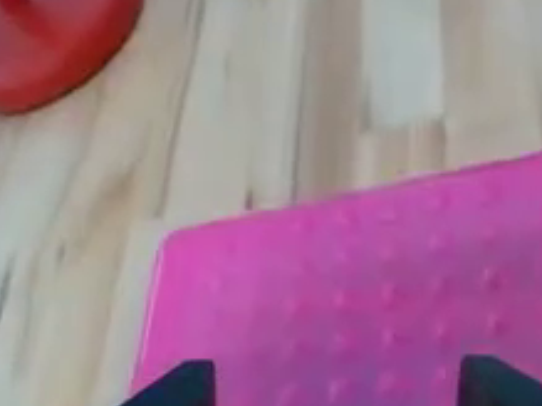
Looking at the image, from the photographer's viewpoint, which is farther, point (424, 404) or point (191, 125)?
point (191, 125)

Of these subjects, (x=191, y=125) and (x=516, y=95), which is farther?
(x=191, y=125)

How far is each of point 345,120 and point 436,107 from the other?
0.158ft

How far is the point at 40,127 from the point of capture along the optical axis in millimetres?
543

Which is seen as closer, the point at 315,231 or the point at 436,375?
the point at 436,375

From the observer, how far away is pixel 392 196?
11.62 inches

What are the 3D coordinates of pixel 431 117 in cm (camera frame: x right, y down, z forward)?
(7.9, -4.1, 39.8)

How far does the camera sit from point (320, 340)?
0.883ft

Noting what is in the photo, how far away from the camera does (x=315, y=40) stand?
1.556ft

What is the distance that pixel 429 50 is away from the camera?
1.406 feet

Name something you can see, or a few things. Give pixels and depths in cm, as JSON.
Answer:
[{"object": "pink lid", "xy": [461, 325], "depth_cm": 25.0}]

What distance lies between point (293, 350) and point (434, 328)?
49mm

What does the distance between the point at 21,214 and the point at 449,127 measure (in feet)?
0.870

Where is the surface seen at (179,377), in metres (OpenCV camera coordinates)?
(-0.011, 0.021, 0.097)

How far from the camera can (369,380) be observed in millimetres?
252

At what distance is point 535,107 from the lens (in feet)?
1.229

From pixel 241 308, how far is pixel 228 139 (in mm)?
179

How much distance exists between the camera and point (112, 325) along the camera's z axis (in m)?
0.403
